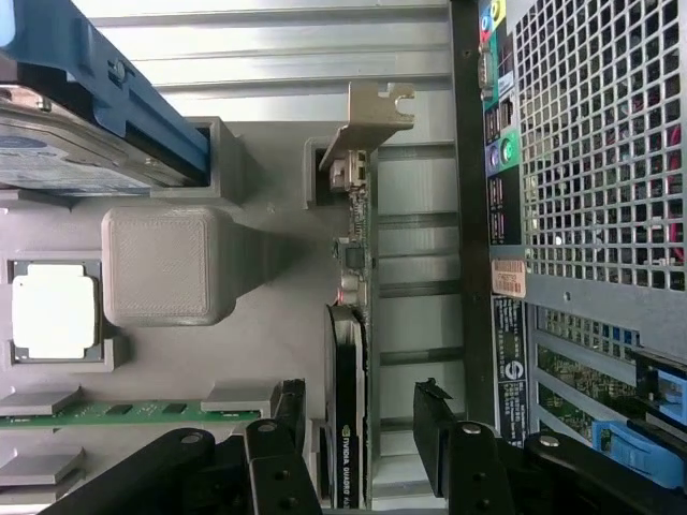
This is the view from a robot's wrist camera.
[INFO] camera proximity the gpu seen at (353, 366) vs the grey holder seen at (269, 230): gpu
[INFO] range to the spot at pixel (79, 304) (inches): 8.6
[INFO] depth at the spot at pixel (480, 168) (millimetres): 227
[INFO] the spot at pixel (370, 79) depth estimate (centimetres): 24.3
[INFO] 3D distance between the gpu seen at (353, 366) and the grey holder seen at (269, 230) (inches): 4.2
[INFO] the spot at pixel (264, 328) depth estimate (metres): 0.241
